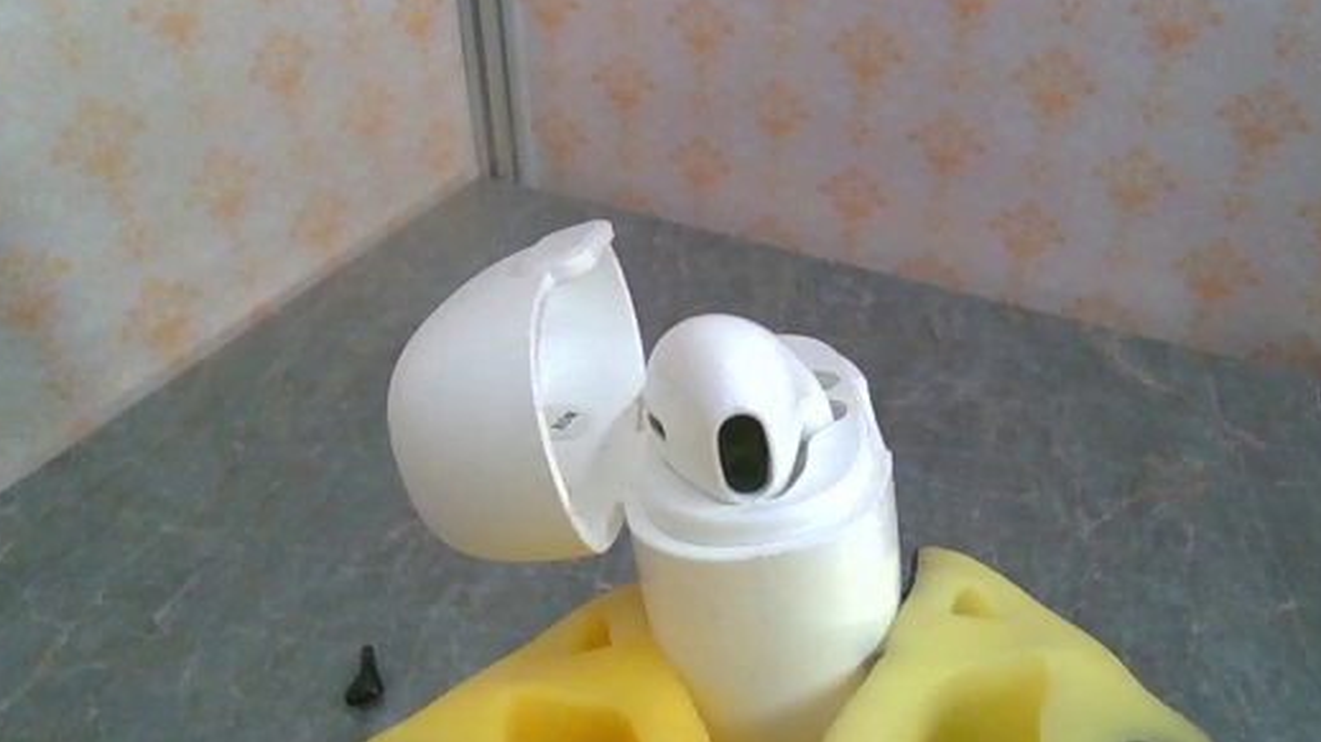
Does nudging the white earbud seen at (733,404) on its right side, as the camera sees it, move it farther or closer, relative to the lid?
A) closer
B) farther

A

From the camera's view, would pushing the lid on its left side make it slide toward the white earbud seen at (733,404)?
A) no
B) yes

B

